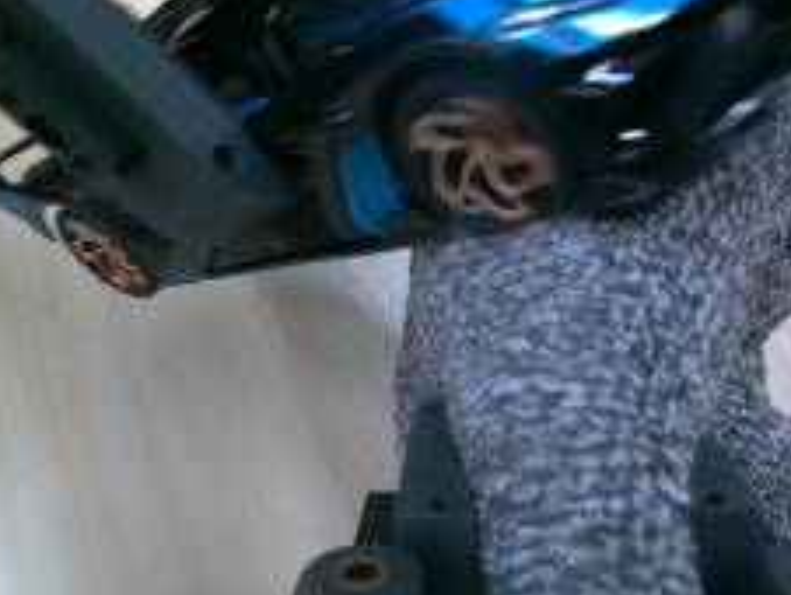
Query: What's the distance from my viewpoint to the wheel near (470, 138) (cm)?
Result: I'd estimate 9.0 centimeters.
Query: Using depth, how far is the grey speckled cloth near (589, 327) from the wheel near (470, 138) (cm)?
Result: Around 2.9 centimeters, point to point.
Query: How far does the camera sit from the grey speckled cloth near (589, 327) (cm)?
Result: Looks like 8.0 centimeters.
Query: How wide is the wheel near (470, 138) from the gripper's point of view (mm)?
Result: My estimate is 21 millimeters.
